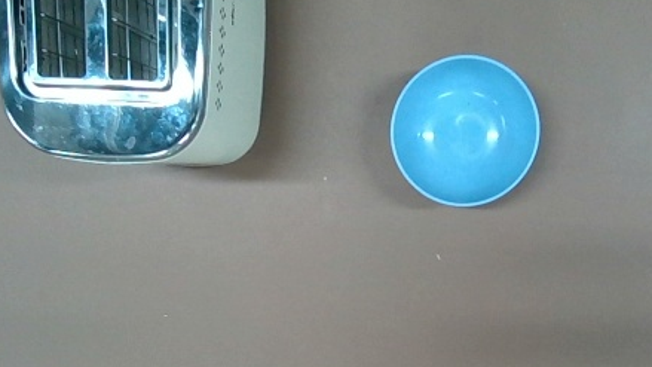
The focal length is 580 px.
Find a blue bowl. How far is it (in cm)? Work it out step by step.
Pixel: (465, 121)
Opposite edges: (465, 55), (465, 205)
Size in pixels = 205 - 55 = 150 px
Physical size ≈ 13.6 cm
Distance from the camera = focal length × physical size / size in pixels = 580 × 13.6 / 150 = 52.6 cm
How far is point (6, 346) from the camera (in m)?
0.628
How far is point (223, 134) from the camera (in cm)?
46.8
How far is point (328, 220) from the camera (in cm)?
59.3
